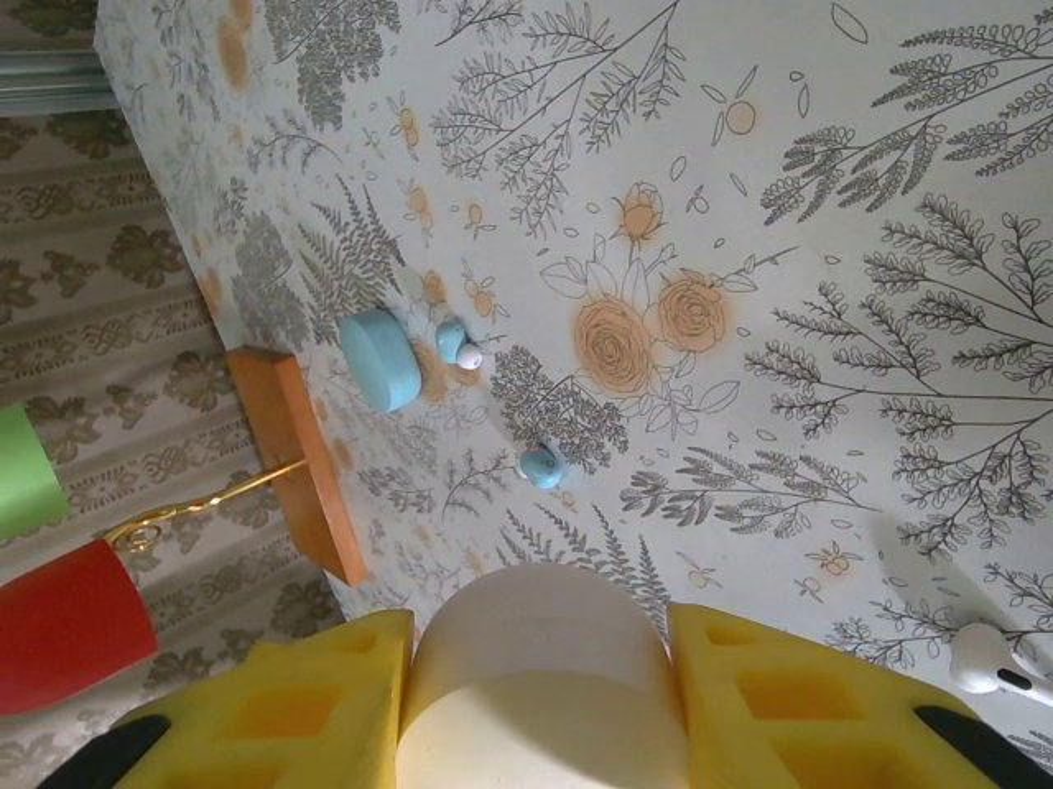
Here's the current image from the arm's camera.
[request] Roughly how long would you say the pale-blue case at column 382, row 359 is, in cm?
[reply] roughly 5.7 centimetres
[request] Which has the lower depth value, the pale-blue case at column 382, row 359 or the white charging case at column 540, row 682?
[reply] the white charging case
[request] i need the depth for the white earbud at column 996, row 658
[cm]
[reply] roughly 17.7 centimetres
